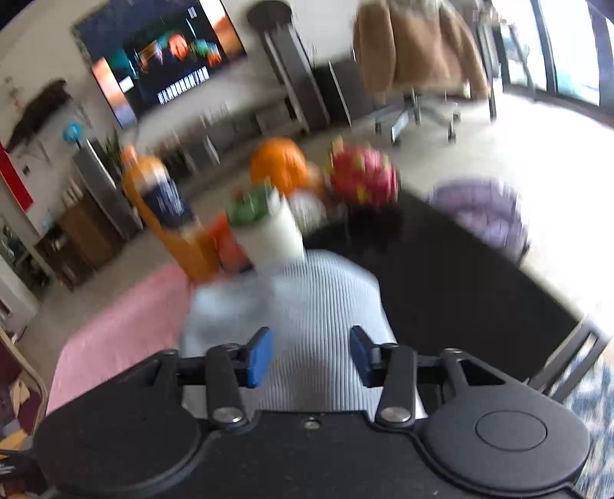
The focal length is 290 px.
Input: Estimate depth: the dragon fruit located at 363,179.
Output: 446 millimeters
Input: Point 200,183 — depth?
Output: 2214 millimeters
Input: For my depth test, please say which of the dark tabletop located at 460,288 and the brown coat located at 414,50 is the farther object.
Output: The brown coat
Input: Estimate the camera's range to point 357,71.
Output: 1783 millimeters
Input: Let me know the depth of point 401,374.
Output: 75 millimeters
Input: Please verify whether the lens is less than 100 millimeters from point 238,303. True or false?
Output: False
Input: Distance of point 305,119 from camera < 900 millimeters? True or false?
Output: False
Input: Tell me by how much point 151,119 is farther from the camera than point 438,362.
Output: 1770 millimeters
